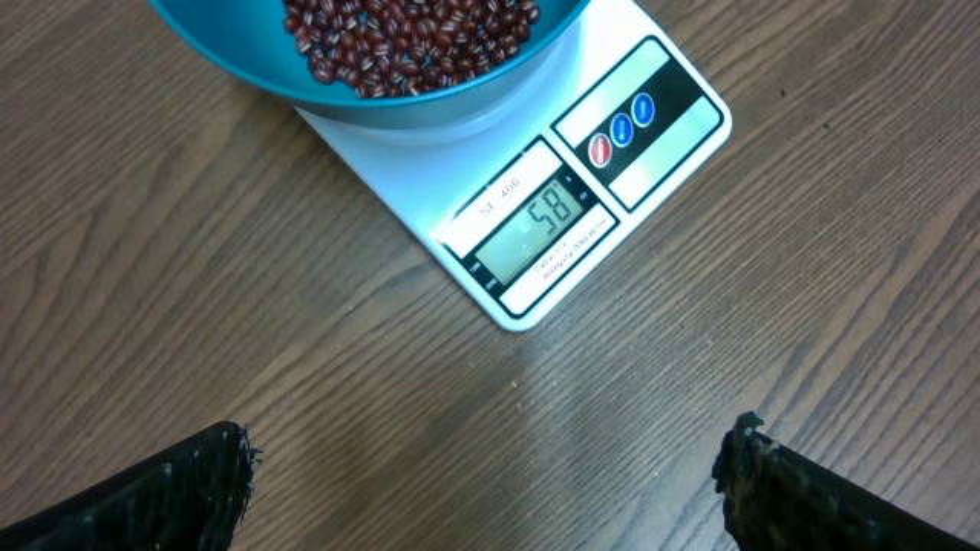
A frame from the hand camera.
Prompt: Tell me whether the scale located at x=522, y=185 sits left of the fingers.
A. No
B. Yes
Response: A.

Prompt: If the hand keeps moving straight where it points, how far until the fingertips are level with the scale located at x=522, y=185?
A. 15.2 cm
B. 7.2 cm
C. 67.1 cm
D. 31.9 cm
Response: A.

